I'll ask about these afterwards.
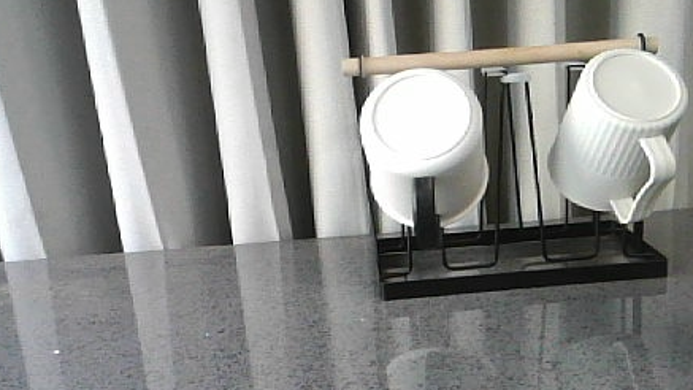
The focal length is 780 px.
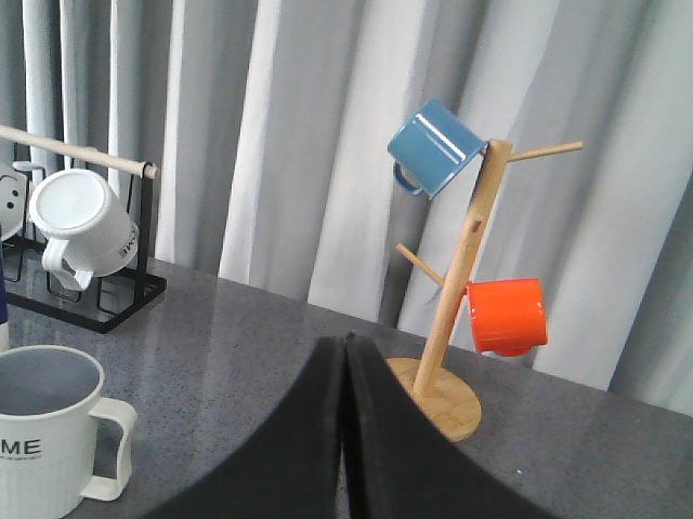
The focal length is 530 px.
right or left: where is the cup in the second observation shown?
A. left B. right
A
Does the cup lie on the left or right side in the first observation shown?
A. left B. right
B
